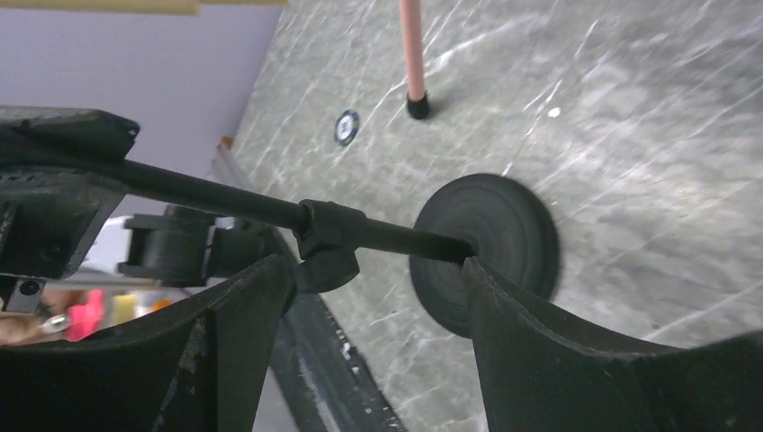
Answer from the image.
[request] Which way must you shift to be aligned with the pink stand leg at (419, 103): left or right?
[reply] Right.
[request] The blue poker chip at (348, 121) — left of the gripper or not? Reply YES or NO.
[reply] YES.
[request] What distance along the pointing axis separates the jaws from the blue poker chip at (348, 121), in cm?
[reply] 26.6 cm.
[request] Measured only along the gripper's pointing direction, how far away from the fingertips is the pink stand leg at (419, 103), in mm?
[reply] 194 mm.
